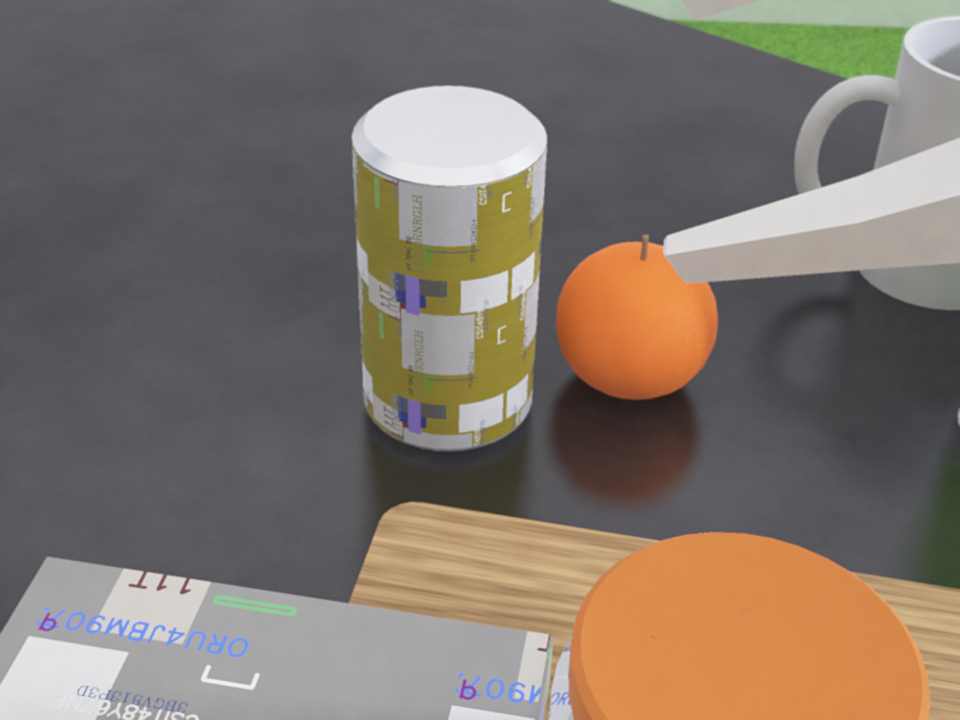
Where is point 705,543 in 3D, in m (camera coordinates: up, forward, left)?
(-0.044, 0.313, -0.054)

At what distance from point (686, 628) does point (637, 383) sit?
0.210m

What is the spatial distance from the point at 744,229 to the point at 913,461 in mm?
243

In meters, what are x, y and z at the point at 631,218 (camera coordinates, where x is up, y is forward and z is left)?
(0.068, 0.629, -0.073)

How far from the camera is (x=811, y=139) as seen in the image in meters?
0.559

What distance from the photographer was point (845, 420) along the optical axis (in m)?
0.515

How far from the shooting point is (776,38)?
2.655m

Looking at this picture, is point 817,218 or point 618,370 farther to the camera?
point 618,370

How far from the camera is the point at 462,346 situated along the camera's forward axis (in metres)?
0.460

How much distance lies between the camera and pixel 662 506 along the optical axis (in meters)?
0.475

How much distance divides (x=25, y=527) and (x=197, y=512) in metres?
0.059

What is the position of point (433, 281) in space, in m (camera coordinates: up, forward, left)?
(0.026, 0.443, 0.016)

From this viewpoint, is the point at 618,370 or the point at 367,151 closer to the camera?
the point at 367,151

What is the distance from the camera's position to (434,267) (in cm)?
43.9

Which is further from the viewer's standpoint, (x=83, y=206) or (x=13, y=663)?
(x=83, y=206)

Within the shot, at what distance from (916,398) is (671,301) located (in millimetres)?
117

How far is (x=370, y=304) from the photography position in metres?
0.467

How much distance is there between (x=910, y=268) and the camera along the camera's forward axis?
0.569 meters

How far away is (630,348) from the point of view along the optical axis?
19.13 inches

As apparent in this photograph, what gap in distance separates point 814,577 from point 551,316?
273 mm

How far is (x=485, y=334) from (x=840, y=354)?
0.173 metres

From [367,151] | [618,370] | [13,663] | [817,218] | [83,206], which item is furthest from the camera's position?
[83,206]

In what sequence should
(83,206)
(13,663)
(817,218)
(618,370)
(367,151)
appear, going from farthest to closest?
(83,206), (618,370), (367,151), (13,663), (817,218)
